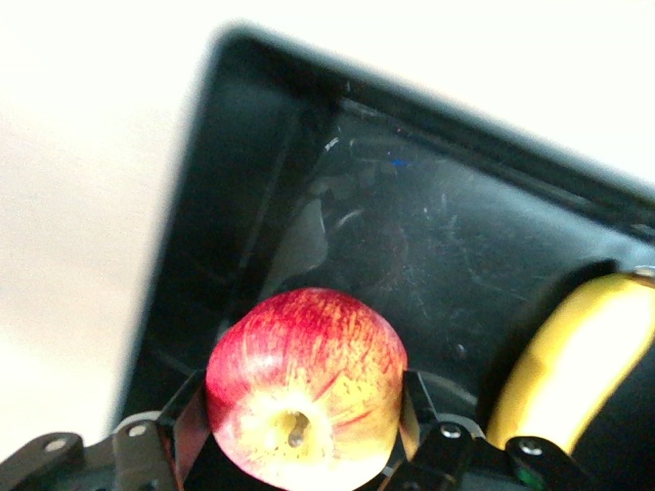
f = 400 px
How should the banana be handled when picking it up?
Grip it gently around the middle so the soft fruit doesn't bruise.
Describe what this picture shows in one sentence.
A robot gripper is positioned around a red and yellow apple in a dark bin, with a banana lying to the right.
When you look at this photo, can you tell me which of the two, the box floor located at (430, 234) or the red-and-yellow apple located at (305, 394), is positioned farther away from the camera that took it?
box floor
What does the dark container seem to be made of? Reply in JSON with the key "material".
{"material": "plastic"}
